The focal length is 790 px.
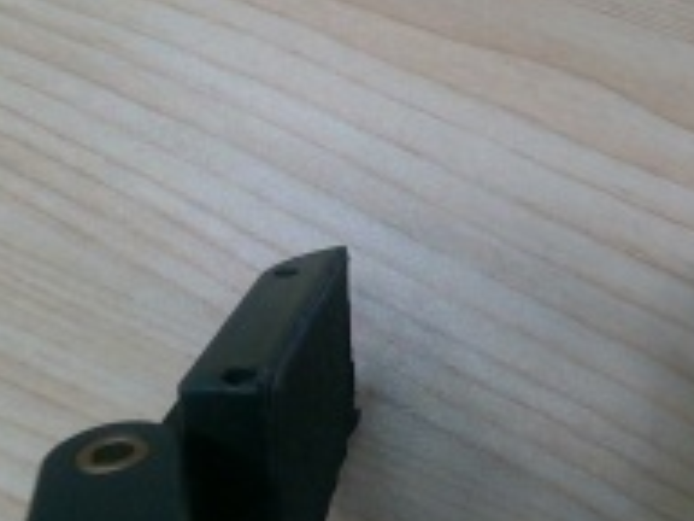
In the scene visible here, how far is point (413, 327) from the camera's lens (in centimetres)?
11.4

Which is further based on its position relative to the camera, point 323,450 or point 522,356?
point 522,356

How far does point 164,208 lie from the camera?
5.16 inches

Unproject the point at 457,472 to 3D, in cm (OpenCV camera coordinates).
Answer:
(1.5, 2.8, 10.2)

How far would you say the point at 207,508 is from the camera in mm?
68

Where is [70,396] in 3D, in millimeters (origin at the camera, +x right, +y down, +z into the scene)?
(-38, 19, 116)

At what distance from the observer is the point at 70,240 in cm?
13.0

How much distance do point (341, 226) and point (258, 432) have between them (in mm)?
63

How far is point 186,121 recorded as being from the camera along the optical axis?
0.460 ft

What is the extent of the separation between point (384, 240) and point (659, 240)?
0.139 ft

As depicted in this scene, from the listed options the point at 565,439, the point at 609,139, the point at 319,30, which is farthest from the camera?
the point at 319,30

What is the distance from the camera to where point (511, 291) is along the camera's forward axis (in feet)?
0.376

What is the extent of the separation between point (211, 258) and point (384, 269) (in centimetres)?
2.7

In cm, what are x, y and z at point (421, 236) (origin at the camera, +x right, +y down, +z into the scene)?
(1.2, -0.4, 12.2)

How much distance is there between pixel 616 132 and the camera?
0.418 feet

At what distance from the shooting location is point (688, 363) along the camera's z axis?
105 mm

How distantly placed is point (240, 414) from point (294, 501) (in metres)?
0.011

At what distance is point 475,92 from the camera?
0.136 m

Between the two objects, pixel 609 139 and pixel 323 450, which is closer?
pixel 323 450

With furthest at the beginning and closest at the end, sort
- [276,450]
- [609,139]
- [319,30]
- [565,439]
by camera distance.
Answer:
1. [319,30]
2. [609,139]
3. [565,439]
4. [276,450]

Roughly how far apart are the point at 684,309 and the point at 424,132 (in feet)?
0.170

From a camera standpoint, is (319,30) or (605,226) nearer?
(605,226)

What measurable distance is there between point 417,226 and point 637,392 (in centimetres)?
4.2
